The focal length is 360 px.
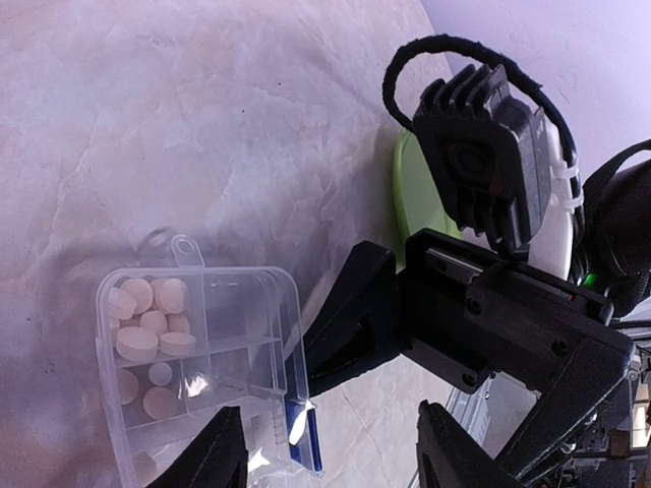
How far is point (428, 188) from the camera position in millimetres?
290

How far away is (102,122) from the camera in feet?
0.332

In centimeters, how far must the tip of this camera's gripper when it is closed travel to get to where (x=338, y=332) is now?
6.0

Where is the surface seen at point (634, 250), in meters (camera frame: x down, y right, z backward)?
(0.003, 0.156, -0.135)

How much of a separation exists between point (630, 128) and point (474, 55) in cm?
52.7

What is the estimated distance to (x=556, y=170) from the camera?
0.323 ft

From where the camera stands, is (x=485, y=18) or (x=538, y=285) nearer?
(x=538, y=285)

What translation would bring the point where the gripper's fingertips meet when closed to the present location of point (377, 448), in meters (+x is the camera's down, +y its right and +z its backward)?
(0.078, 0.031, -0.105)

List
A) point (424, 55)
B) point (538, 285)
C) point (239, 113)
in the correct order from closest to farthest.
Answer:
1. point (538, 285)
2. point (239, 113)
3. point (424, 55)

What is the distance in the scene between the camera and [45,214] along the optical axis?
85 millimetres

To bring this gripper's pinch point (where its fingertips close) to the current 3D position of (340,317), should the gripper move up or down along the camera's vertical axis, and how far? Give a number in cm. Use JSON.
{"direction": "up", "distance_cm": 2.0}

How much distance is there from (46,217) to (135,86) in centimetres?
5.8

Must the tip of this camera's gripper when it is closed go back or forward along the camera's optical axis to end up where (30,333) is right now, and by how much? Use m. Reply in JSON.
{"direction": "back", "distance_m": 0.017}

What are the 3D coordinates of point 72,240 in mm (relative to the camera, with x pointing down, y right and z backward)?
(-1, -78, -91)

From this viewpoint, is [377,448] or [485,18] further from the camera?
[485,18]

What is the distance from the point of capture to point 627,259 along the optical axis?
0.140m

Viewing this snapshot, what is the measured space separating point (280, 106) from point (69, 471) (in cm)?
17.9

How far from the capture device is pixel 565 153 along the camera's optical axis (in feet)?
0.310

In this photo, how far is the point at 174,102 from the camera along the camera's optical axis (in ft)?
0.409

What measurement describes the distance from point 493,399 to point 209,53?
1.531ft

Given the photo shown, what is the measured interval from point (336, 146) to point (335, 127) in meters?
0.013

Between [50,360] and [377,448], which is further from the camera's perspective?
[377,448]

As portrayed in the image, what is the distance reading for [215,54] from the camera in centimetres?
14.2

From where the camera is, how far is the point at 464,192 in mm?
108

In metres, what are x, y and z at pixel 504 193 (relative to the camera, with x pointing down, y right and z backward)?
(-0.015, 0.051, -0.094)

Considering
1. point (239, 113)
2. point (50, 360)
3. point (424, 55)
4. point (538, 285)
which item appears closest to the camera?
point (50, 360)
